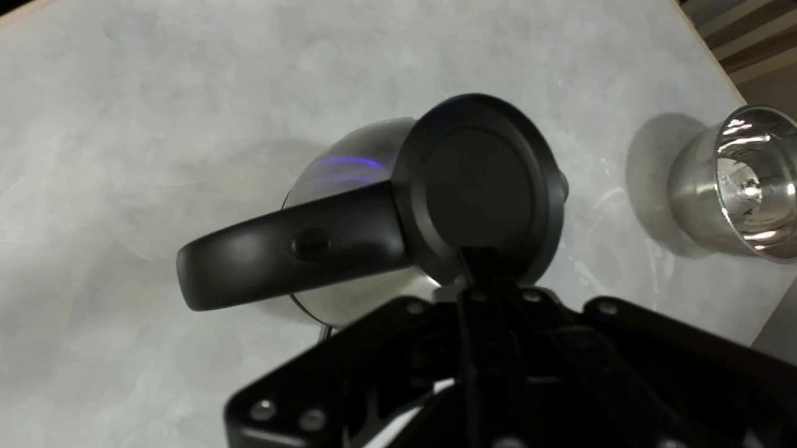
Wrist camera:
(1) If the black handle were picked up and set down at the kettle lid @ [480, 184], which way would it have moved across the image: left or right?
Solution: right
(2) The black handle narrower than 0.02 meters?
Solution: no
